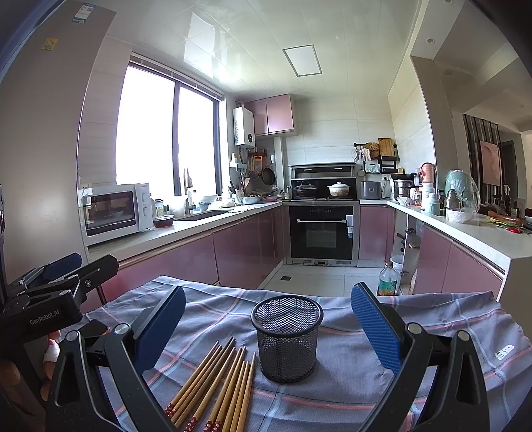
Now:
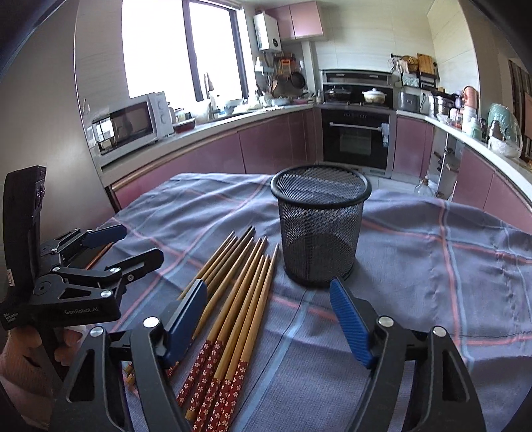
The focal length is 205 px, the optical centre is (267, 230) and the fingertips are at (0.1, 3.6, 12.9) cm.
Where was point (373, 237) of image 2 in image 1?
[330, 341]
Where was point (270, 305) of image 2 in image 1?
[253, 396]
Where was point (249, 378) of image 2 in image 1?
out of view
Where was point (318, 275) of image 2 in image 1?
[287, 374]
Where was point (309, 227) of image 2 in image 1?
[279, 345]
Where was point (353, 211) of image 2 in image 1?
[311, 332]
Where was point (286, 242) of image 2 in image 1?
[262, 354]
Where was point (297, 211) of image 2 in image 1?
[270, 337]
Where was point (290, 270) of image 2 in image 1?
[266, 372]
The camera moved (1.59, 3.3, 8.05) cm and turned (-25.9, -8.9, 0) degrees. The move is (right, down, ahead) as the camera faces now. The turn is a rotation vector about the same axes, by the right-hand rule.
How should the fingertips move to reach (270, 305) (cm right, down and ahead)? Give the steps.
In image 1: (253, 396)
Lens distortion: too large to triangulate
Estimated depth ≈ 18.4 cm
Right of the camera ≈ 0.3 cm
Down from the camera ≈ 7.1 cm
Offset = (right, down, depth) - fingertips = (0.3, 7.1, 18.4) - (0.1, 3.6, 12.9) = (0.2, 3.5, 5.5) cm
Would closing now pinch that exact spot? no
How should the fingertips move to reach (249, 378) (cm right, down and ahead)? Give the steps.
In image 1: out of view, so can't triangulate
Estimated depth ≈ 12.8 cm
Right of the camera ≈ -1.4 cm
Down from the camera ≈ 11.6 cm
Offset = (right, down, depth) - fingertips = (-1.4, 11.6, 12.8) - (0.1, 3.6, 12.9) = (-1.5, 8.0, -0.1) cm
Would closing now pinch that exact spot? no
